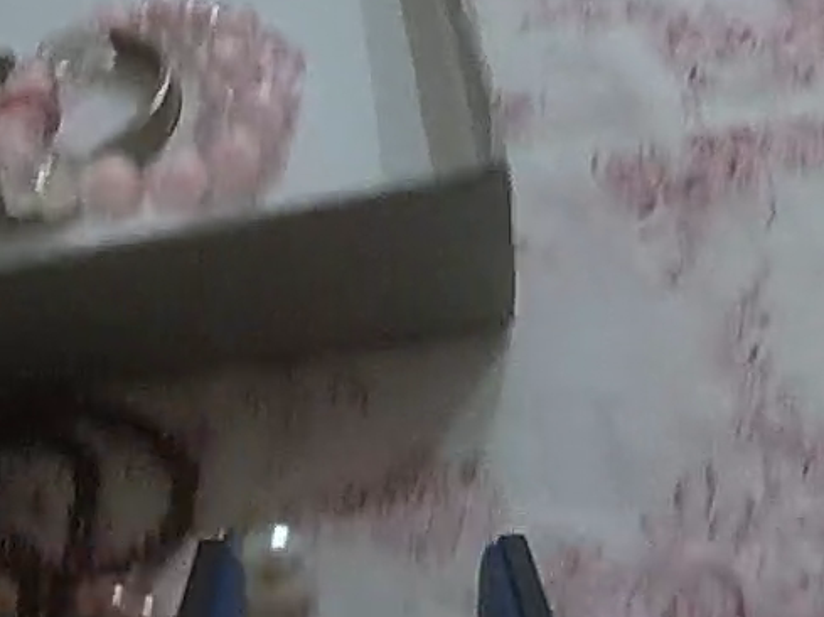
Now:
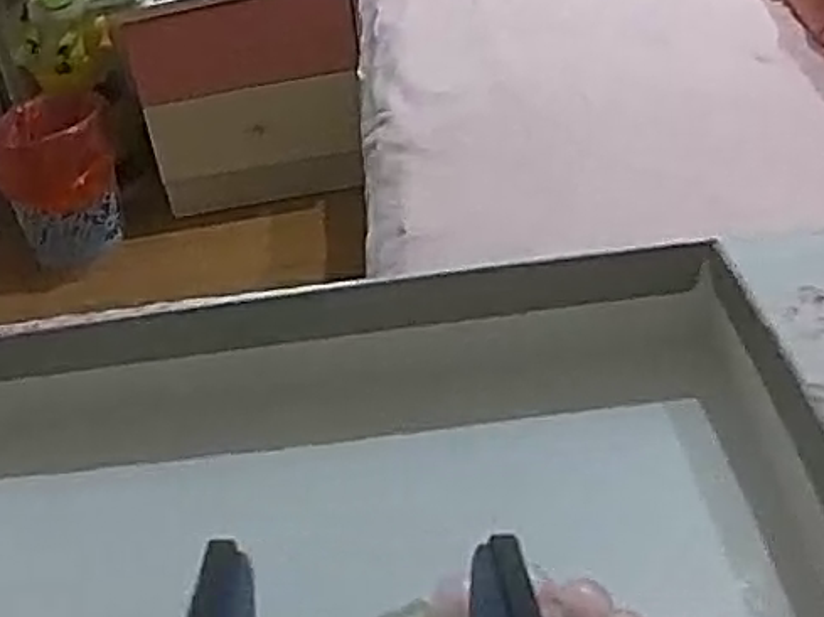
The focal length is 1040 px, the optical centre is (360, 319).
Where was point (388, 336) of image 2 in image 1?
out of view
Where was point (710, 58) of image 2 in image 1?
out of view
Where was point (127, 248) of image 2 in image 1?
out of view
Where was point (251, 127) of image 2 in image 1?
out of view
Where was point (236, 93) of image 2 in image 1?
out of view
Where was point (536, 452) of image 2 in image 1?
out of view
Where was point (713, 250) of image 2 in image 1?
out of view
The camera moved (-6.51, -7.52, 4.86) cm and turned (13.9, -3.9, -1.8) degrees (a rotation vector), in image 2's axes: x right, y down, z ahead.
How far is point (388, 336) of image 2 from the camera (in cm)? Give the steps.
Same point in image 1: out of view, so can't triangulate
Depth: about 28.8 cm
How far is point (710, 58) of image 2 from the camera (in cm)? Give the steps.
Same point in image 1: out of view, so can't triangulate
Depth: about 124.5 cm
